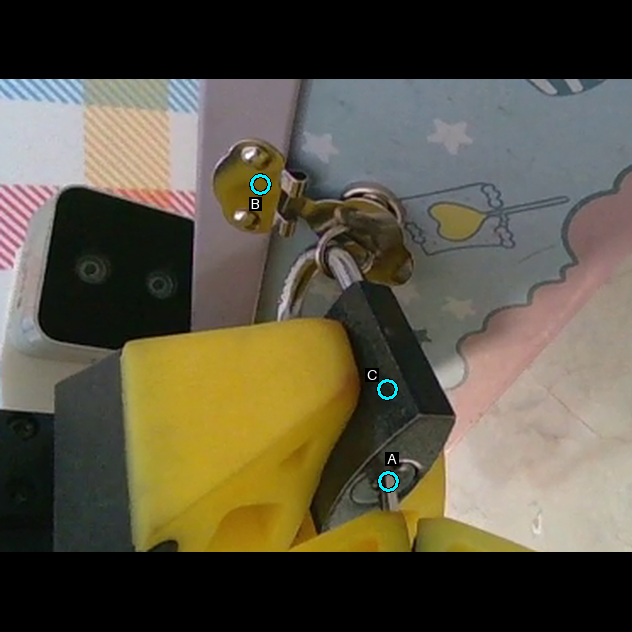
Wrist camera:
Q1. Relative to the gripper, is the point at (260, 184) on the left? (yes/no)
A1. yes

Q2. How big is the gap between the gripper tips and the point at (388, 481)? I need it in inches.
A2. The point at (388, 481) is 0.4 inches away.

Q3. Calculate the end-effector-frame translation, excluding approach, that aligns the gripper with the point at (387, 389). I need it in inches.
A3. Adjust 0.2 inches to the left and 0.7 inches up.

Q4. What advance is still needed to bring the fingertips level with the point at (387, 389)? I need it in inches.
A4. 0.5 inches.

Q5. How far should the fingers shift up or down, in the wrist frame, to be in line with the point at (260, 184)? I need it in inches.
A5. Just 1.5 inches up.

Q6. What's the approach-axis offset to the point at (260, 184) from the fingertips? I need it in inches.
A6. Approximately 1.7 inches.

